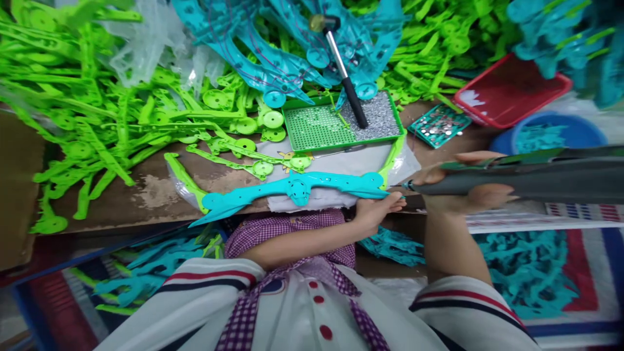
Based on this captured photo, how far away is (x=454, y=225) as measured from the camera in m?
0.203

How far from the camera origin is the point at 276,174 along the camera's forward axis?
0.350m

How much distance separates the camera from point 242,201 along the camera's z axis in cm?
31.2

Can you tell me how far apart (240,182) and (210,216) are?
0.352ft

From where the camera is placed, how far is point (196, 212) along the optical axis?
339mm

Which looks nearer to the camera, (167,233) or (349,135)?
(349,135)

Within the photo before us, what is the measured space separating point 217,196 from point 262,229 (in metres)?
0.161

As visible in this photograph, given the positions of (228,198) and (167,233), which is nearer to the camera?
(228,198)

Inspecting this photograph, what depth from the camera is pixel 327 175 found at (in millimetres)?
327

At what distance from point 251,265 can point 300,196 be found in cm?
16.9

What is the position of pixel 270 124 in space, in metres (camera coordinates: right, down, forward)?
(-0.073, -0.149, 0.326)

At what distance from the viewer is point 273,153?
349 mm

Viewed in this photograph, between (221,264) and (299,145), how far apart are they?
31.4 cm

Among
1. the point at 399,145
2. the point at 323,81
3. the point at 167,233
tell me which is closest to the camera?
the point at 323,81

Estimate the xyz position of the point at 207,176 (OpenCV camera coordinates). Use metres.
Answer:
(-0.222, -0.001, 0.347)

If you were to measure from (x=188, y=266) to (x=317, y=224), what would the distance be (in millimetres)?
297

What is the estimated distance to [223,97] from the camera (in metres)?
0.297

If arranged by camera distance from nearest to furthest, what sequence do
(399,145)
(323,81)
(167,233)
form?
(323,81) → (399,145) → (167,233)

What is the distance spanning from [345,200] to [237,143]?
0.955ft

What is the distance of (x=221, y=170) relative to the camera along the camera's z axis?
1.149 ft

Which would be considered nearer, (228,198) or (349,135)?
(228,198)

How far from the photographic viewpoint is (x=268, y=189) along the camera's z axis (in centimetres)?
31.7

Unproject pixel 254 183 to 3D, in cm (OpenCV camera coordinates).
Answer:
(-11.3, 1.8, 34.5)
